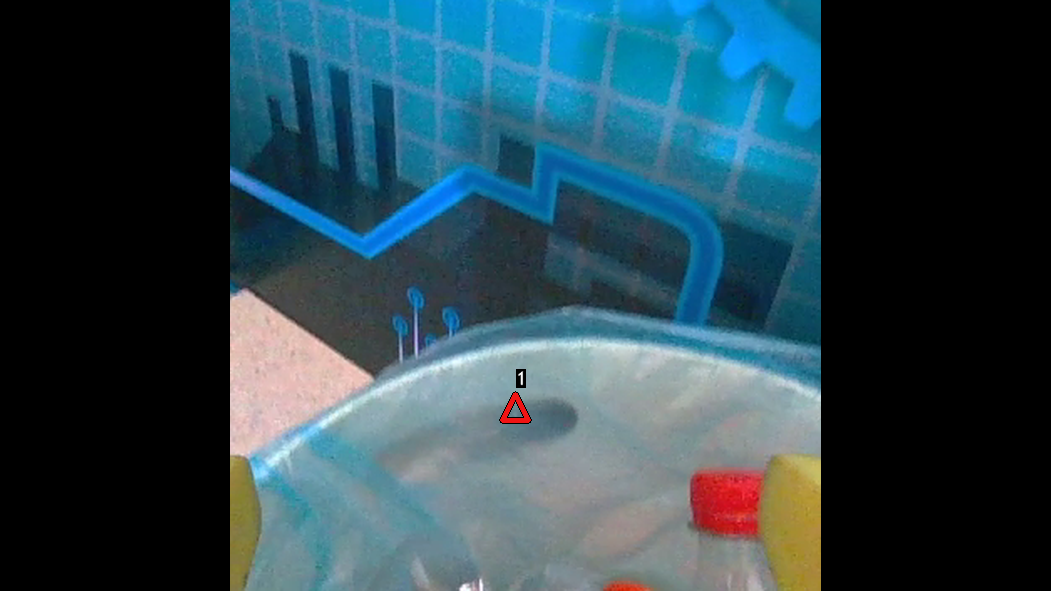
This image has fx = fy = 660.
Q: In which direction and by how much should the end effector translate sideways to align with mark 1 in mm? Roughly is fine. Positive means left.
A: -4
